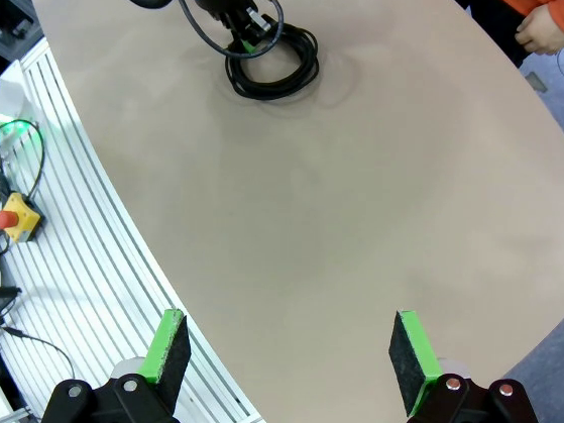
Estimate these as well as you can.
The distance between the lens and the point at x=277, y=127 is 48 centimeters.
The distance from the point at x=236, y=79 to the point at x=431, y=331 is 42 centimeters.
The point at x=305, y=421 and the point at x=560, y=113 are 163 centimeters apart.
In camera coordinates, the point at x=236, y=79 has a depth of 47 centimeters.
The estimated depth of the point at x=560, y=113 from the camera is 125 centimeters.
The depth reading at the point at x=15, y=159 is 70 centimeters.
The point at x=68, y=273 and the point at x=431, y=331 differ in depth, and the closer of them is the point at x=431, y=331.
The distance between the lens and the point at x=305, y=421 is 43 centimeters.
